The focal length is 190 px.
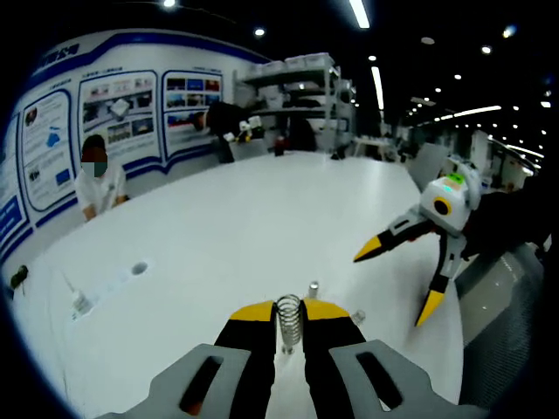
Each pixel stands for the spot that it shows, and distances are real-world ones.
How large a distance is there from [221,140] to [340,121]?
2295 mm

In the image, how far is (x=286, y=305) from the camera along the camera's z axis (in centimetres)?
11.3

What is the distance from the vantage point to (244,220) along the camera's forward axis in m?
0.495

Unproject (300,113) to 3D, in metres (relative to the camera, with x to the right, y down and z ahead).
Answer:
(0.211, -1.317, 2.154)

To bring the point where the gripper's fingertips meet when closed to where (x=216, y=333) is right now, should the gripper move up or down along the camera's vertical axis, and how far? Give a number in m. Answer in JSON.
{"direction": "down", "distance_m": 0.106}

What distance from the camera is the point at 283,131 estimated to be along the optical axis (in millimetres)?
2427

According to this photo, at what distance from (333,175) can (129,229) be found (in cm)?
93.2

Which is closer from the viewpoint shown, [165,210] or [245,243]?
[245,243]

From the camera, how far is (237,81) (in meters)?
2.247

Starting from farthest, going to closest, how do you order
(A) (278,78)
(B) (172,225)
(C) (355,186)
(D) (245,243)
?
(A) (278,78) → (C) (355,186) → (B) (172,225) → (D) (245,243)

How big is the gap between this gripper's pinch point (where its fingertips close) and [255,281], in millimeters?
200

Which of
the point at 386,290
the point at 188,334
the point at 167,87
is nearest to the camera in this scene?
the point at 188,334

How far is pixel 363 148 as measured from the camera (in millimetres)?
4222

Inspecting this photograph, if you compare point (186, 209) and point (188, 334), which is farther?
point (186, 209)

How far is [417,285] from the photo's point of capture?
0.853ft

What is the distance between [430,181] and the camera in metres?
0.738

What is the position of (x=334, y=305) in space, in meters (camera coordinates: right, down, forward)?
(0.028, 0.051, 0.091)

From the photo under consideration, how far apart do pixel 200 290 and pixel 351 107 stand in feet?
11.515

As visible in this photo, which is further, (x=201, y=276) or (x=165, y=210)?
(x=165, y=210)

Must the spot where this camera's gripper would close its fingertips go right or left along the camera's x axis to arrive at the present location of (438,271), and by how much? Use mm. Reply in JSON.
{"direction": "right", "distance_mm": 199}

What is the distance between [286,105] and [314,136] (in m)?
0.563

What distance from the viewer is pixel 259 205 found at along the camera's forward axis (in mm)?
583

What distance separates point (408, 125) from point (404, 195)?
4502 millimetres

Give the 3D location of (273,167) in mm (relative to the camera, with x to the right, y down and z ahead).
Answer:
(-60, -282, 1091)

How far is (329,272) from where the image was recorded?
315mm

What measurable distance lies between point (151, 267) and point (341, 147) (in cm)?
146.7

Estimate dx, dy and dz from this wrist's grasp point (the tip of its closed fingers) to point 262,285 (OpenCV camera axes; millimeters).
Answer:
(-39, 61, 177)
